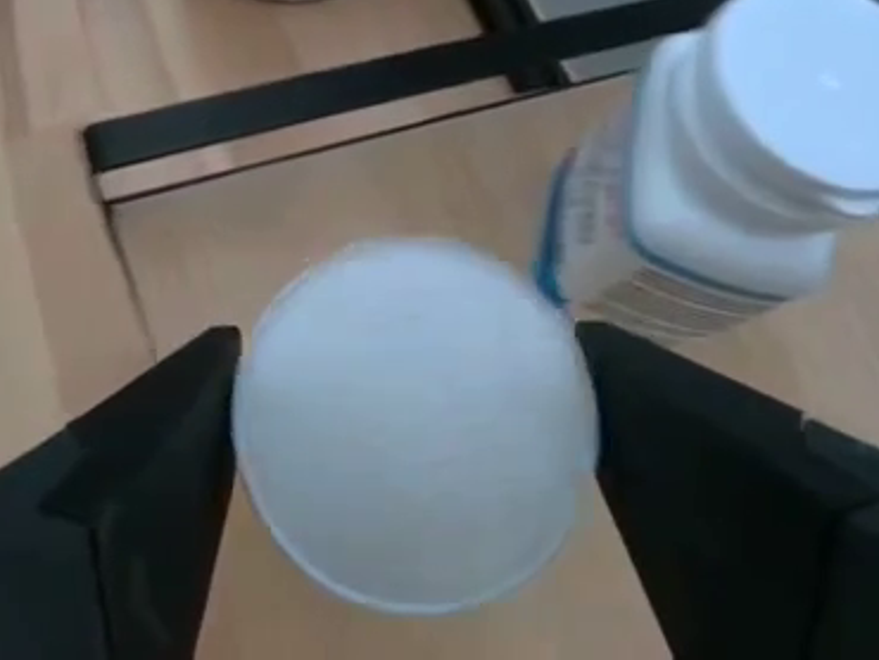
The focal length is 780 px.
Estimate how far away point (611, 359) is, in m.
0.10
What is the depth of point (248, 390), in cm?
9.0
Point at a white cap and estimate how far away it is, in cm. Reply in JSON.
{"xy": [412, 409], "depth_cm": 9.0}
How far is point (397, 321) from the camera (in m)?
0.09
